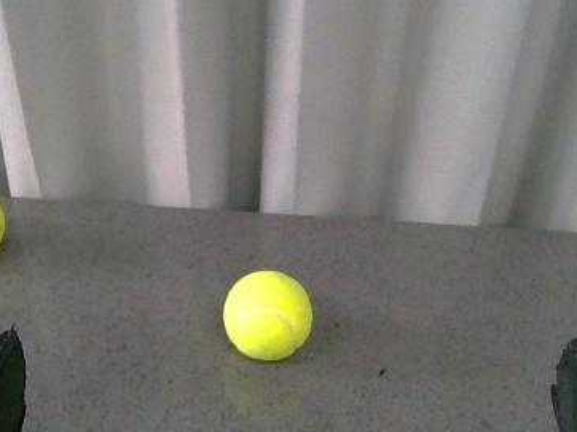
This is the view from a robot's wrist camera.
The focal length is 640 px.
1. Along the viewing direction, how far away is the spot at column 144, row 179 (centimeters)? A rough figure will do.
about 68 centimeters
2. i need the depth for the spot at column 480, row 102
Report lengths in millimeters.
about 621 millimeters
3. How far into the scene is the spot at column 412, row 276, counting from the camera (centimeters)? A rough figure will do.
about 60 centimeters
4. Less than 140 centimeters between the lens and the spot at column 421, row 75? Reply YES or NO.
YES
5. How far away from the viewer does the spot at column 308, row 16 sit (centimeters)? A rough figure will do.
about 56 centimeters
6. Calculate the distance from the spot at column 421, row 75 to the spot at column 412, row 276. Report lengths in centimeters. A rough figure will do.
about 19 centimeters
